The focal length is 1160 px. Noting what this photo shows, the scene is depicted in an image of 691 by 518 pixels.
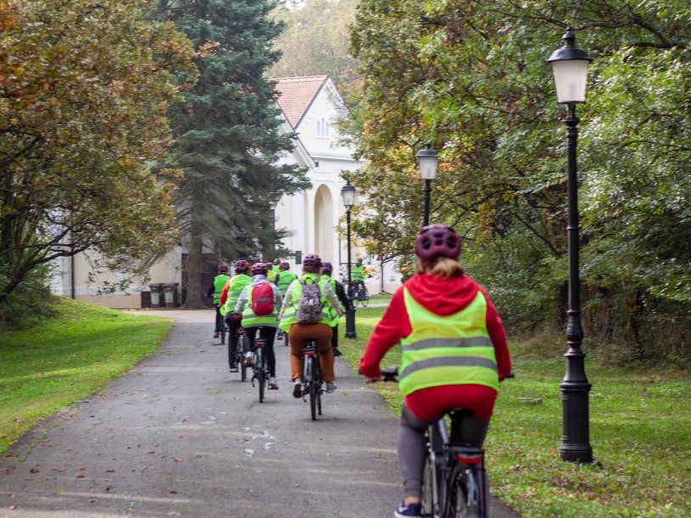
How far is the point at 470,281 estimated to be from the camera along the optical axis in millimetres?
5949

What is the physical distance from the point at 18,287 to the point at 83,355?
34.7ft

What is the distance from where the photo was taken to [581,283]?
23.7 m

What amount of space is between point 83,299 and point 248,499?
165 feet

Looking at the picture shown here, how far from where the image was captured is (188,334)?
1306 inches

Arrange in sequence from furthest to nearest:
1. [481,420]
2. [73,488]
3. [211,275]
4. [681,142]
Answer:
[211,275] → [681,142] → [73,488] → [481,420]

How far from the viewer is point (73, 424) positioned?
13.8 meters

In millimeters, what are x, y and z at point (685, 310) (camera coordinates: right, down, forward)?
(5860, 882, 20180)

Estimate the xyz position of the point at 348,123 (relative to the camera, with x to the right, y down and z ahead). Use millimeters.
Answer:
(114, -5328, 45835)

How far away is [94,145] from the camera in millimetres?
26066

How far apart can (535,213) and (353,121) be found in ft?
66.3

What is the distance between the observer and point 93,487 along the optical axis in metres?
9.61

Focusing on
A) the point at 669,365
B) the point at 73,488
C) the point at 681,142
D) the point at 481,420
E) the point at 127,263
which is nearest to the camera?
the point at 481,420

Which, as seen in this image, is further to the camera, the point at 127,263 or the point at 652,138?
the point at 127,263

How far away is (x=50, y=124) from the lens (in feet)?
72.6

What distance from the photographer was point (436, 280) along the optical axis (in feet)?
19.5

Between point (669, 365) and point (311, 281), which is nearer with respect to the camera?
point (311, 281)

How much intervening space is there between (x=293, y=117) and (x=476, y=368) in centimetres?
6565

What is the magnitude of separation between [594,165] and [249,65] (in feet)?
130

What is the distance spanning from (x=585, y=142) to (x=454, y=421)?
960 centimetres

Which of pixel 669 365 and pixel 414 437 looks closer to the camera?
pixel 414 437

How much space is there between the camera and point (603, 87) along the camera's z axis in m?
14.5

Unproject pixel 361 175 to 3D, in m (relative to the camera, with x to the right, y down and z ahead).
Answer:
(0.40, -2.13, 29.66)
